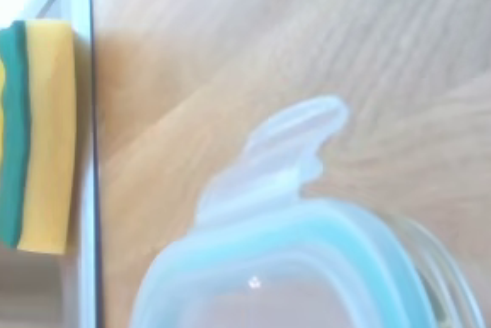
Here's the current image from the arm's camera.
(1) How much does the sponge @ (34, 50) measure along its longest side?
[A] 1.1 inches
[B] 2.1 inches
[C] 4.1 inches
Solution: C
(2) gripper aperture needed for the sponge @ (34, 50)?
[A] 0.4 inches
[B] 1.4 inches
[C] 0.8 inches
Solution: B
